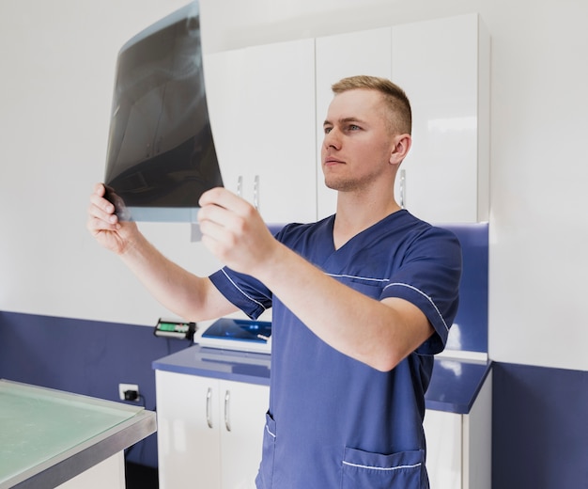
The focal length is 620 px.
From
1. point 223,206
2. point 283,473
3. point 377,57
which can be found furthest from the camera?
point 377,57

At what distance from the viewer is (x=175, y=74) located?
869 mm

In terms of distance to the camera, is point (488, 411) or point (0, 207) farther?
point (0, 207)

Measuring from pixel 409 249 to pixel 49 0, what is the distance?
2845mm

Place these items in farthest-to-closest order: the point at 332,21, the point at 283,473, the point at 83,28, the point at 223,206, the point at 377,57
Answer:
the point at 83,28, the point at 332,21, the point at 377,57, the point at 283,473, the point at 223,206

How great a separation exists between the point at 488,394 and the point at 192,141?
1795mm

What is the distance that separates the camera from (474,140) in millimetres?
2033

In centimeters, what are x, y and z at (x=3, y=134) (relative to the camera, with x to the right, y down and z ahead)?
(-166, -63, 352)

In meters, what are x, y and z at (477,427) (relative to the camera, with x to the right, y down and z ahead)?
(0.61, 0.61, 2.05)

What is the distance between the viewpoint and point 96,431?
1481 millimetres

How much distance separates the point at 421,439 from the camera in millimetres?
1288

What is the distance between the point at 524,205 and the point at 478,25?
0.66 meters

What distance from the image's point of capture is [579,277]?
2170mm

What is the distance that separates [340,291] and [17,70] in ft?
10.4

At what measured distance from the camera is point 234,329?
2.67m

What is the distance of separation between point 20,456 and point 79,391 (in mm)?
2196

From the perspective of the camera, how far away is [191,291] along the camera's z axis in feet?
4.44

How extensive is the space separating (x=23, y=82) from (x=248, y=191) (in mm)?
1817

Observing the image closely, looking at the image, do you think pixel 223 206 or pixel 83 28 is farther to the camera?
pixel 83 28

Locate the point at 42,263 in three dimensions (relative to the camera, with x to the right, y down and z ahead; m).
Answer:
(-1.40, 0.11, 3.45)

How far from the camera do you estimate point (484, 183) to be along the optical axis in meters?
2.17

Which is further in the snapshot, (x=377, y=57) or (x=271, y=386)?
(x=377, y=57)

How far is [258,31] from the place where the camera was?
8.84 feet
